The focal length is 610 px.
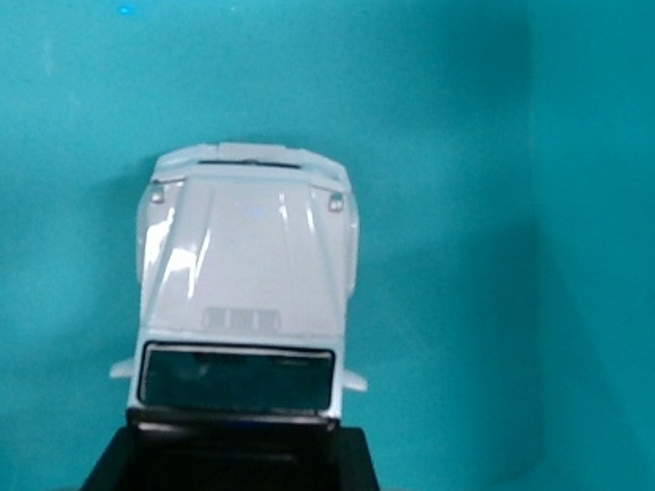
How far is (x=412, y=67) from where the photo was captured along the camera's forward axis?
0.560ft

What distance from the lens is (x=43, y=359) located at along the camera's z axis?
0.568 feet

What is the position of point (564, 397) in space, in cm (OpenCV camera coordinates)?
(8.0, 5.2, 21.4)

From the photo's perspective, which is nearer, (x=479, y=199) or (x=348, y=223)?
(x=348, y=223)

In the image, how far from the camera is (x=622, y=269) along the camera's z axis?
17.3 centimetres

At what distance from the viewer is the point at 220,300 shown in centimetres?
13.2

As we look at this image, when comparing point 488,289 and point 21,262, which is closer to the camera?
point 21,262

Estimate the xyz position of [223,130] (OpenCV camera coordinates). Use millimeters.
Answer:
(-28, -31, 163)

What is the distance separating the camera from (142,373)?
12.5 cm

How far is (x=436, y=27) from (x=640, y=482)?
14.8 cm

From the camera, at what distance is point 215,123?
16.2cm

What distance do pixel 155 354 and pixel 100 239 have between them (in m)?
0.052

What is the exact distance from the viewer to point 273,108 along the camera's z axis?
16.4cm

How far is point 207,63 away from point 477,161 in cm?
8.5

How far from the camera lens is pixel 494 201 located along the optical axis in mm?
194

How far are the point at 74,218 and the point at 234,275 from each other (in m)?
0.057

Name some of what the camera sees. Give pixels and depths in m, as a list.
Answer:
- white jeep toy (242, 272): 0.134 m
- cyan bin (633, 174): 0.160 m

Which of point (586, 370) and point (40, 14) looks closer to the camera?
point (40, 14)
